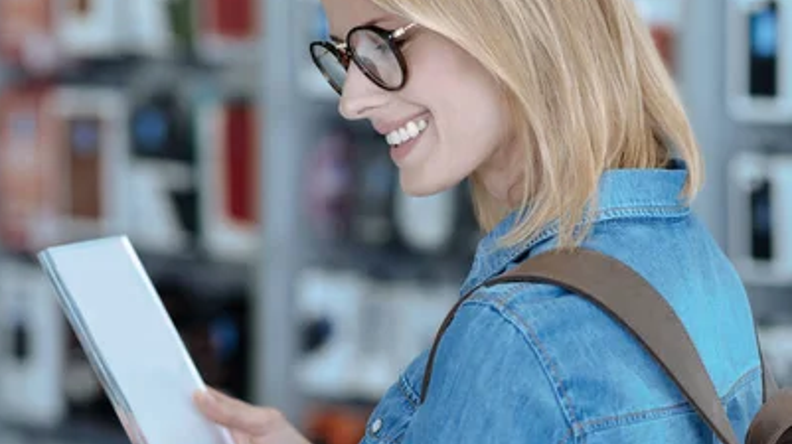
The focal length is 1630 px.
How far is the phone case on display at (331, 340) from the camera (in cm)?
366.2
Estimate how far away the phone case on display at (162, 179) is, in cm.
387.5
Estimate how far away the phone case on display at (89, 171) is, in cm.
398.2
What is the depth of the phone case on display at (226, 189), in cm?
375.6
